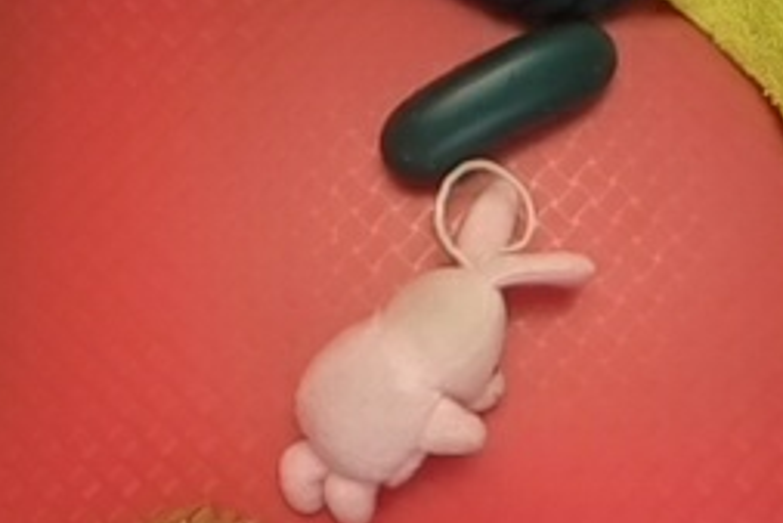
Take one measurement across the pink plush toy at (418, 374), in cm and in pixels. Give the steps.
Real size ≈ 11.3 cm
Edge pixels: (319, 512), (536, 210)
Size in the image = √((536 - 319)² + (512 - 210)²) = 372 px
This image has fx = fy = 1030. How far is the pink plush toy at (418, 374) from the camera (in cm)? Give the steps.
Depth = focal length · real size / size in the image = 1030 · 11.3 / 372 = 31.3 cm
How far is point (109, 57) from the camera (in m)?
0.328
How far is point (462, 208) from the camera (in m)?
0.321
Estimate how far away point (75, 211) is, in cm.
32.3
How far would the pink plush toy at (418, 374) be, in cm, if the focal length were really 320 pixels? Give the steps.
Depth = focal length · real size / size in the image = 320 · 11.3 / 372 = 9.7 cm
